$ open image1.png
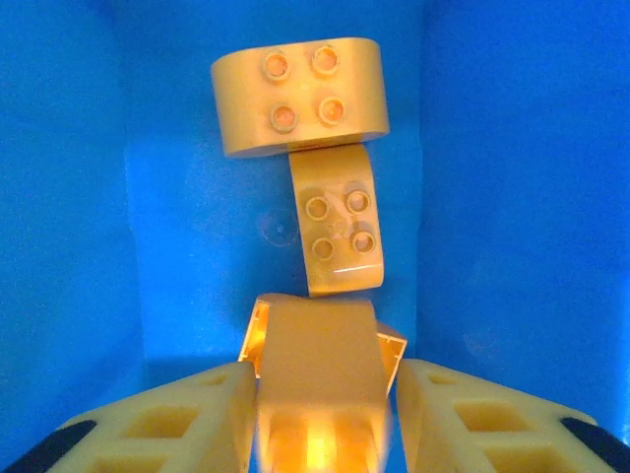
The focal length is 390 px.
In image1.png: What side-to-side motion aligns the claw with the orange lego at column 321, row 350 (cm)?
left: 0.1 cm
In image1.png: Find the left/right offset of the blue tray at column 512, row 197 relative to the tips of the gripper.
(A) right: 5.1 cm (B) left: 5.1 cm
A
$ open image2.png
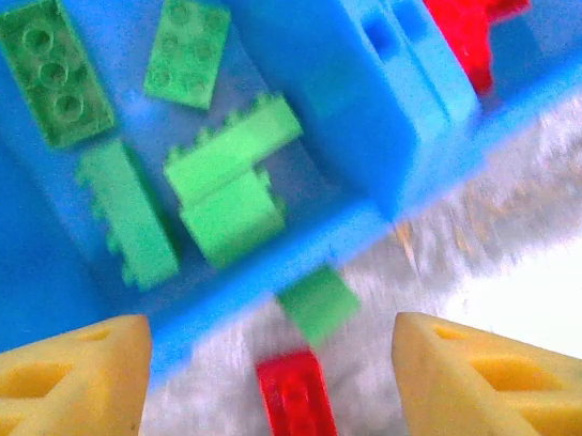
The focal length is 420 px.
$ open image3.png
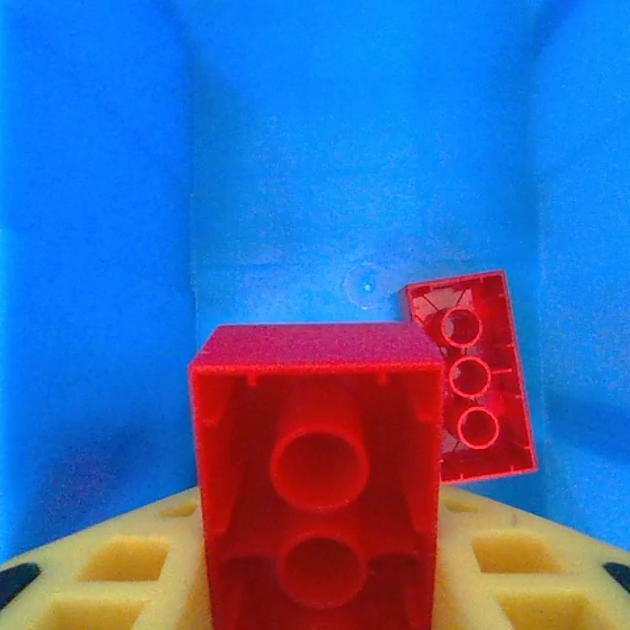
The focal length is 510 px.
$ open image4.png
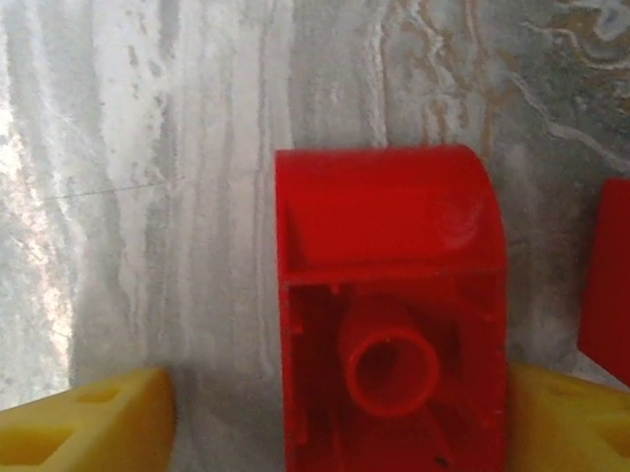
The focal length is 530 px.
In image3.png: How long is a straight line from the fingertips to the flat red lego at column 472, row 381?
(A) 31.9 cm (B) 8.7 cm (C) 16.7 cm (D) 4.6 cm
B
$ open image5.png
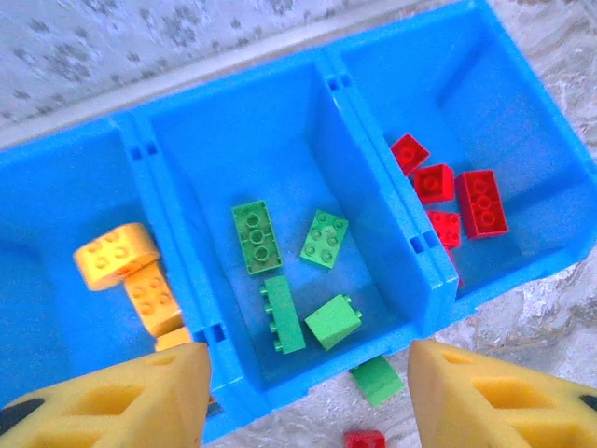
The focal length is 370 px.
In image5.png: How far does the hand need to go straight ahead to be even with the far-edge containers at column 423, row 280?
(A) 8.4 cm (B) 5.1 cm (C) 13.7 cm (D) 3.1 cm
C
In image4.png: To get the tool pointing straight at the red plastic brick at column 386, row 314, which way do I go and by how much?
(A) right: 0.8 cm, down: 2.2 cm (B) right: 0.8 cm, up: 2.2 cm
B
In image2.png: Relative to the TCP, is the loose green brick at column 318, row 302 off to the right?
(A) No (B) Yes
B
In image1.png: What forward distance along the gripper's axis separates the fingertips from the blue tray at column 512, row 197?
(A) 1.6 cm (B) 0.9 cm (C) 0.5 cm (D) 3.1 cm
D
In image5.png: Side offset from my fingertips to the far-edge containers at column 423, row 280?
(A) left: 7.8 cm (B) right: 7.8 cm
B
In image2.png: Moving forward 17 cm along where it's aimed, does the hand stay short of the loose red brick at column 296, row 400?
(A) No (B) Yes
A
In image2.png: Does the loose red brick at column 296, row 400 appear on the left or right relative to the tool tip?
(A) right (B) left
A
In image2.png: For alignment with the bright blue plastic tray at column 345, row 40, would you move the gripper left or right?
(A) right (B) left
A
